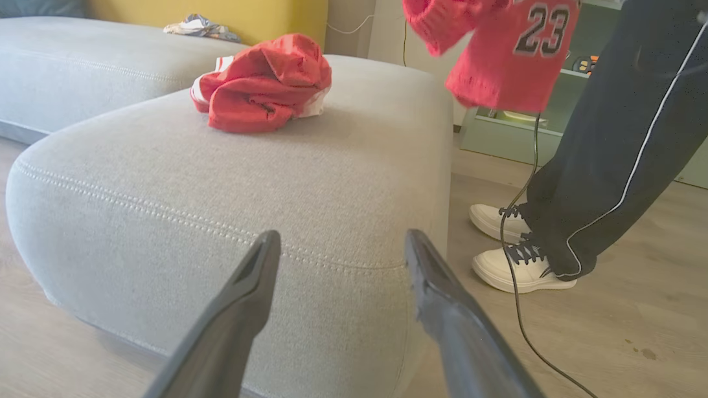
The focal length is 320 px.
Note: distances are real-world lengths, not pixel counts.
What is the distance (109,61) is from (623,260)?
1.528 meters

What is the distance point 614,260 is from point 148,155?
48.02 inches

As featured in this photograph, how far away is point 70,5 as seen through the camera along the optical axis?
1.161 m

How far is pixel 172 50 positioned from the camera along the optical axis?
2.681ft

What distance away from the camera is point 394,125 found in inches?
21.11

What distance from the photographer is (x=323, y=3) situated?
1.219m

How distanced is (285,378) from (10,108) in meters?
1.141

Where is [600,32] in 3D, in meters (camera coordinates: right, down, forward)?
(1.005, -0.681, 1.266)

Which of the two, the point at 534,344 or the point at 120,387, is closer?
the point at 120,387

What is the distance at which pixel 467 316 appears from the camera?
7.1cm

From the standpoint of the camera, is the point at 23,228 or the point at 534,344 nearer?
the point at 23,228

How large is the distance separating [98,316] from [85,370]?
155 mm

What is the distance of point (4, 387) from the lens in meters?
0.437

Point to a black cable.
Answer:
[530,345]

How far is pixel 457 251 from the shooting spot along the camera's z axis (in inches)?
35.32

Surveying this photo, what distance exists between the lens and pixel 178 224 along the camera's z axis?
31.6 centimetres

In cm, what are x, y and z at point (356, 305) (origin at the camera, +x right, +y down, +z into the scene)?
(0.2, 10.0, 29.7)

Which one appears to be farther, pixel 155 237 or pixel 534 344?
pixel 534 344
